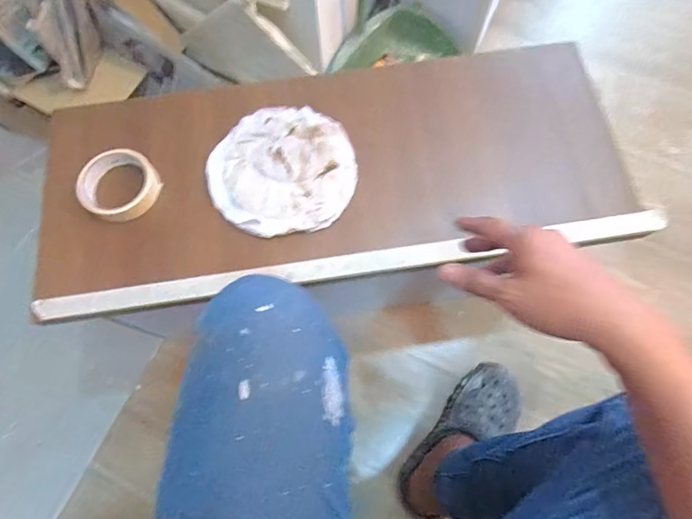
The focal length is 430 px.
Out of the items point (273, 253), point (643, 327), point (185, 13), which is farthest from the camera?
point (185, 13)

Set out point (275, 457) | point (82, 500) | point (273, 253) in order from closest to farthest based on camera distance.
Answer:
point (275, 457) < point (273, 253) < point (82, 500)

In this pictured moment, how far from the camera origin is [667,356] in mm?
260

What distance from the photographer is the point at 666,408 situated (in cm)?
26.0

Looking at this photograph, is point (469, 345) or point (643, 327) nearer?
point (643, 327)

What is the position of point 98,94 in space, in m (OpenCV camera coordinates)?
(-0.433, -0.289, 0.747)

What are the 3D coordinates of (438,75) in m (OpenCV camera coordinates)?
(0.129, -0.256, 0.593)

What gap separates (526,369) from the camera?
79.5 centimetres

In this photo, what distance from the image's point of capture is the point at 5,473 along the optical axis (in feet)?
2.450

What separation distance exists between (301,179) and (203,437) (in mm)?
320

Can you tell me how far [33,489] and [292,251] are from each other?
666mm

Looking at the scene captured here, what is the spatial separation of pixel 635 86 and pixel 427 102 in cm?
65.0

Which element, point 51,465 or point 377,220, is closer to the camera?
point 377,220

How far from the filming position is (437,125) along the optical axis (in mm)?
567

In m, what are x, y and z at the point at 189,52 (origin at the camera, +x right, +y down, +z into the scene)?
(-0.355, -0.468, 0.965)

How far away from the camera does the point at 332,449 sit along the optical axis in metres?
0.360

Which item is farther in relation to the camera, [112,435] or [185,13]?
[185,13]

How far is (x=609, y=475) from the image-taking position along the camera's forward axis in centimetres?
34.4

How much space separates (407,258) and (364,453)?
0.413 metres

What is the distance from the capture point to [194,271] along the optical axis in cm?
52.1

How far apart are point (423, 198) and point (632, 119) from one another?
0.675 m

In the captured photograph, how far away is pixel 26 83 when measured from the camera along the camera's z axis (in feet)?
2.422

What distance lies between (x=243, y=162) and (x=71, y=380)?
1.917 feet
